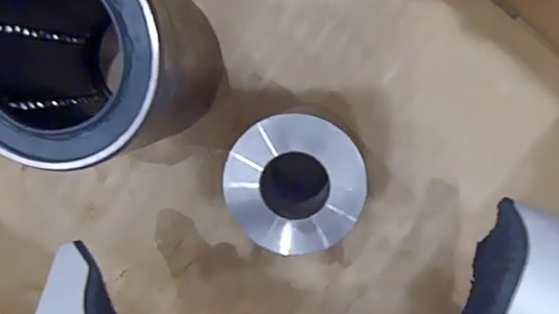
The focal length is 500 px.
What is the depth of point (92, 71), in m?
0.16
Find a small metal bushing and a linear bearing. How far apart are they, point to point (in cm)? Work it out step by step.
Small metal bushing: at (296, 189), depth: about 13.5 cm
Linear bearing: at (45, 44), depth: about 13.2 cm
Difference across the image: about 7.7 cm
Depth difference = 13.5 - 13.2 = 0.3 cm
Distance = sqrt(difference across the image^2 + depth difference^2) = sqrt(7.7^2 + 0.3^2) = 7.7 cm
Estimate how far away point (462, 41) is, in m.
0.16
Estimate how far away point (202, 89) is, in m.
0.15
